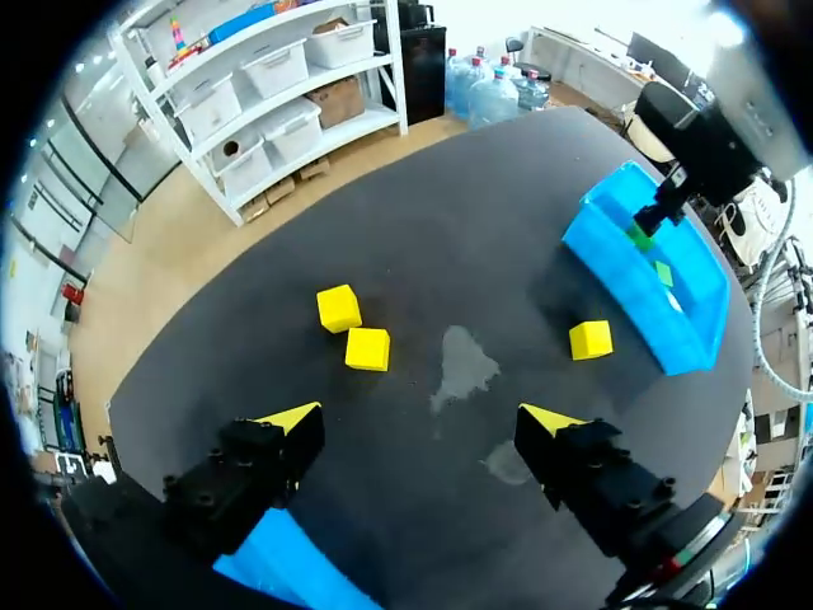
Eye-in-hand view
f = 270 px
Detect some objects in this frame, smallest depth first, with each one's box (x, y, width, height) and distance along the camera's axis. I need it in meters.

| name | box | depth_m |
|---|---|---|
| yellow cube | [569, 320, 45, 41] | 0.202 |
| yellow cube | [346, 328, 44, 43] | 0.208 |
| yellow cube | [316, 285, 46, 49] | 0.220 |
| white storage bin | [258, 98, 65, 65] | 0.968 |
| white storage bin | [212, 137, 61, 63] | 0.973 |
| large plastic water bottle | [469, 69, 49, 61] | 1.082 |
| cardboard box | [306, 76, 59, 54] | 1.097 |

